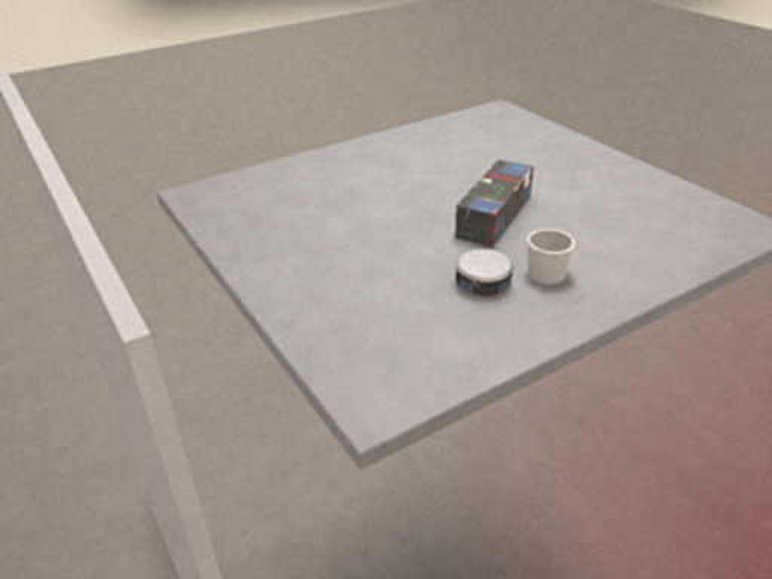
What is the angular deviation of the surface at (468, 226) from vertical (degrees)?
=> about 0°
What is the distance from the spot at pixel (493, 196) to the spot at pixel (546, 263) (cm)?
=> about 17.9 centimetres
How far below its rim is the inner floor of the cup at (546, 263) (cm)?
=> about 5.7 centimetres
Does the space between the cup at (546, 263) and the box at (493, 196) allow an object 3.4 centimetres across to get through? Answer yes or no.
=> yes
